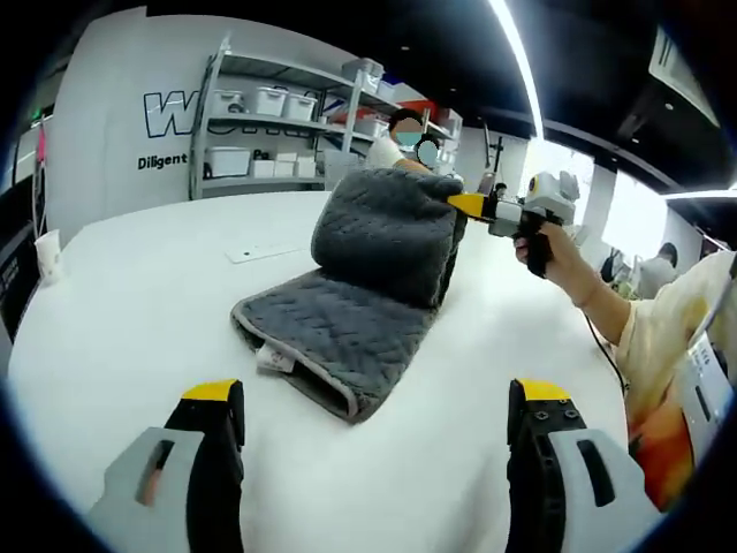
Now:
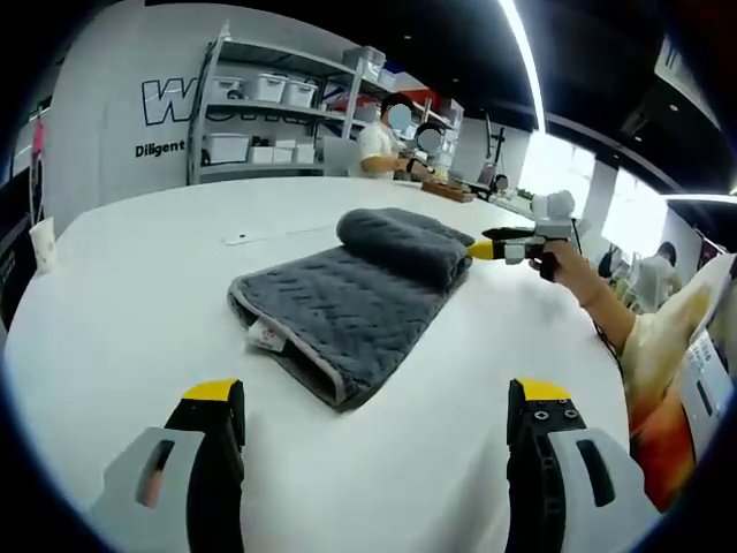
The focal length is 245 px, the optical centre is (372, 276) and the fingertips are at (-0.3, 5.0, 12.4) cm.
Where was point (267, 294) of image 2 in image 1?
[270, 316]
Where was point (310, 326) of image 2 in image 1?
[315, 345]
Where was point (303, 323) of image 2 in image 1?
[308, 343]
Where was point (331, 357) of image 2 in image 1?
[340, 375]
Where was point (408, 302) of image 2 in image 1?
[403, 316]
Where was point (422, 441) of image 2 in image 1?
[426, 451]
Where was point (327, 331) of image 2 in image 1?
[332, 349]
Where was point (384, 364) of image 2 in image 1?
[388, 377]
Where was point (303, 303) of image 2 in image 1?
[306, 323]
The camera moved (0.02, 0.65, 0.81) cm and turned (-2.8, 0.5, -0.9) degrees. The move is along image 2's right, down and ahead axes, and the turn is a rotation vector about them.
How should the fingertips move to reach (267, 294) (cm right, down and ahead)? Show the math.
Same point in image 1: (270, 316)
Lens distortion: small
With the camera's turn undone = (270, 316) rotated by (2.8, -0.5, 0.9) degrees = (268, 302)
Parallax in y = 302 - 294 = 8 px, too small to triangulate
Depth by eye ≈ 21.5 cm
Right of the camera ≈ -9.9 cm
Down from the camera ≈ 1.7 cm
From the fingertips = (right, down, depth) - fingertips = (-9.9, 1.7, 21.5) - (-0.3, 5.0, 12.4) = (-9.6, -3.3, 9.1) cm
Would the fingertips close on that exact spot? no
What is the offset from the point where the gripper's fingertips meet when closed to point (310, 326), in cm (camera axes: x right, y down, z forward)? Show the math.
Same point in image 1: (315, 345)
Lens distortion: small
With the camera's turn undone = (315, 345) rotated by (2.8, -0.5, 0.9) degrees = (312, 331)
Parallax in y = 331 - 326 = 5 px, too small to triangulate
Depth by eye ≈ 19.4 cm
Right of the camera ≈ -5.2 cm
Down from the camera ≈ 4.2 cm
From the fingertips = (right, down, depth) - fingertips = (-5.2, 4.2, 19.4) - (-0.3, 5.0, 12.4) = (-4.9, -0.8, 7.0) cm
Would the fingertips close on that exact spot? no
